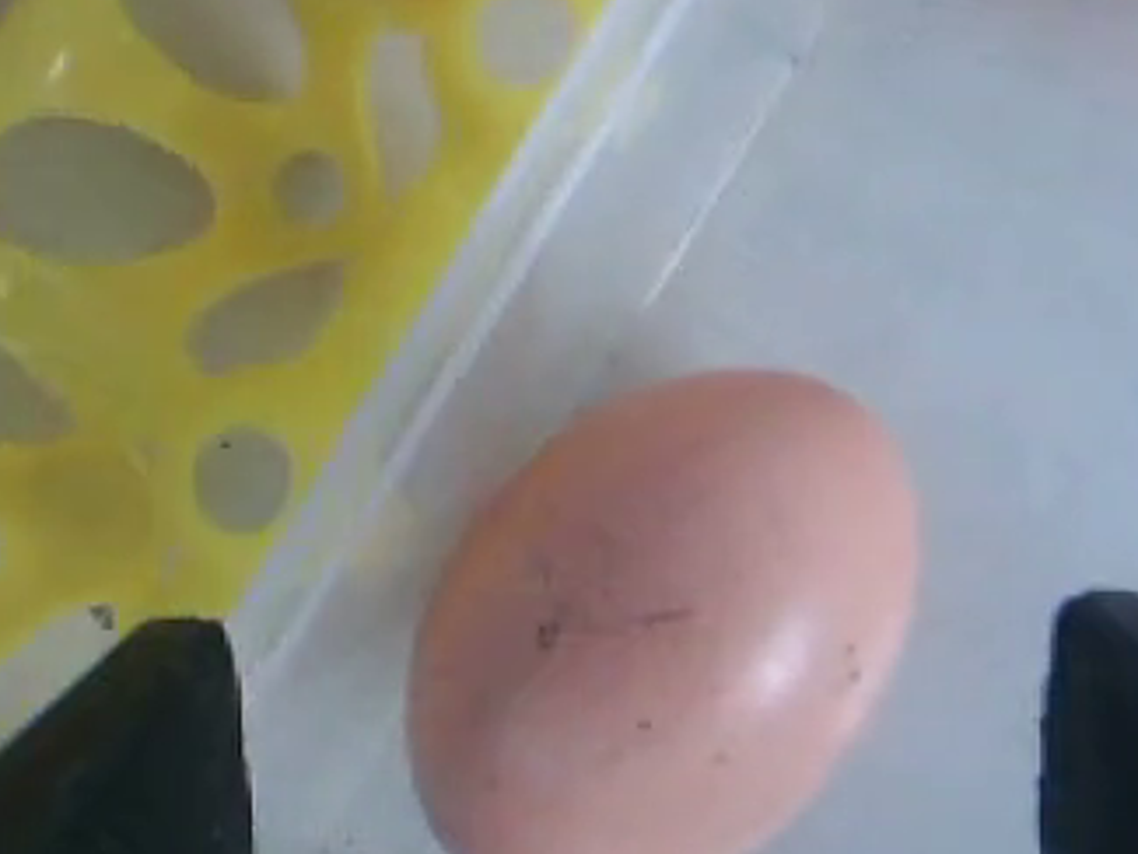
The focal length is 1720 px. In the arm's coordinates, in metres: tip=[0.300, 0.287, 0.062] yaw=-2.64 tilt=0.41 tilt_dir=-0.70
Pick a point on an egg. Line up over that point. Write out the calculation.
Egg: at (667, 631)
Spot straight below the gripper: (688, 640)
Offset right in the image ≈ -0.002 m
Offset up in the image ≈ 0.001 m
Image right, in the arm's axes = (cos(yaw), sin(yaw)) = (cos(-2.64), sin(-2.64)) = (-0.877, -0.481)
Image up, in the arm's axes = (-sin(yaw), cos(yaw)) = (0.481, -0.877)
Move = offset right × image right + offset up × image up = -0.002 × (-0.877, -0.481) + 0.001 × (0.481, -0.877) = (0.002, 0.000) m
Target = tip + move = (0.300, 0.287) + (0.002, 0.000) = (0.302, 0.287) m
Distance to move = √(0.002² + 0.000²) = 0.002 m
Lined up to begin with (within 0.02 m)? 0.002 < 0.02, so yes
